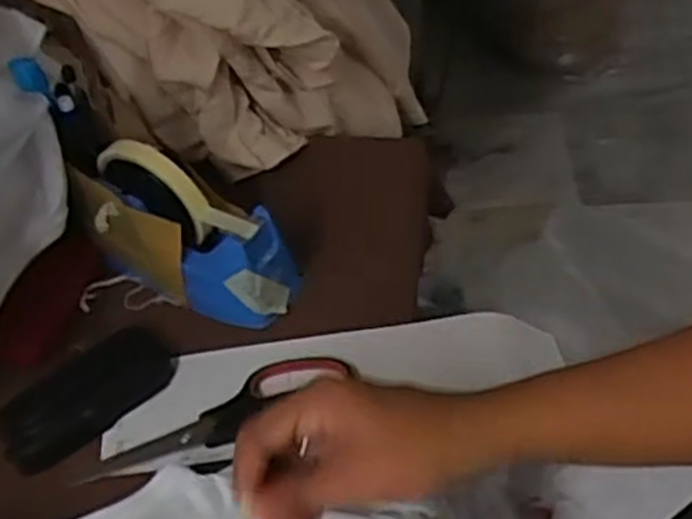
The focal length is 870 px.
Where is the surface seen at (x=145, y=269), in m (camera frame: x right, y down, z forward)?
(-0.139, 0.007, 0.601)

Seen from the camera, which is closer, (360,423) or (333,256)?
(360,423)

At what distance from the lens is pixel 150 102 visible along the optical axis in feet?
2.080

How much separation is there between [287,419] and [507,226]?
4.326ft

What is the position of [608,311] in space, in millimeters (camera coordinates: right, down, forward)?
(339, 67, 1117)

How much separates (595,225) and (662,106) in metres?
0.810

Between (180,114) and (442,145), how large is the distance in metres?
1.151

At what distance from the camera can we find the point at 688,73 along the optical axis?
1.884 m

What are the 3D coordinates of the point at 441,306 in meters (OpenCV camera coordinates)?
(0.138, 0.068, 1.253)

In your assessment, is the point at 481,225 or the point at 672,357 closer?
the point at 672,357

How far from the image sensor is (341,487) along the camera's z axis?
388mm

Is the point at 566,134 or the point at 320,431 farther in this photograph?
the point at 566,134

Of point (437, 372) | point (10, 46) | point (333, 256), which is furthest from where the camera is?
point (333, 256)

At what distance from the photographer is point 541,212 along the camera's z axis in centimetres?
166.2

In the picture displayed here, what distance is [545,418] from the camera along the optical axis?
0.395m

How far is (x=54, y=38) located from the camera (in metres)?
0.607

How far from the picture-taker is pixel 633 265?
1.108 meters

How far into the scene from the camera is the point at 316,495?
39.3cm

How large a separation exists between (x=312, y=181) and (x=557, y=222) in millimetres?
519

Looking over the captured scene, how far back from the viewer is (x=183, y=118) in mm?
662

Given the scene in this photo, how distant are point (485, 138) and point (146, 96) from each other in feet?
4.056

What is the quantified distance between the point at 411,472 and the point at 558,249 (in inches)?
30.16

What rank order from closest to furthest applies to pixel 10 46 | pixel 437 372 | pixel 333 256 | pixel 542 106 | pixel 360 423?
1. pixel 360 423
2. pixel 10 46
3. pixel 437 372
4. pixel 333 256
5. pixel 542 106
